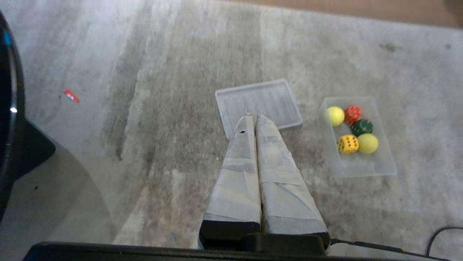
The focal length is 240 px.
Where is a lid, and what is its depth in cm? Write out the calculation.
Location: (258, 103)
Endpoints: (220, 115), (296, 101)
Size in the image = sqrt((296 - 220)^2 + (115 - 101)^2) = 77 px
Real size ≈ 27.7 cm
Distance = focal length * real size / size in the image = 240 * 27.7 / 77 = 86.3 cm
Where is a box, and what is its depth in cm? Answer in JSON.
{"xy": [376, 168], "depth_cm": 77.0}
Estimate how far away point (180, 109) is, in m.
0.788
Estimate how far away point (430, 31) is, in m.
1.037
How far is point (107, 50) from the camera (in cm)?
85.0
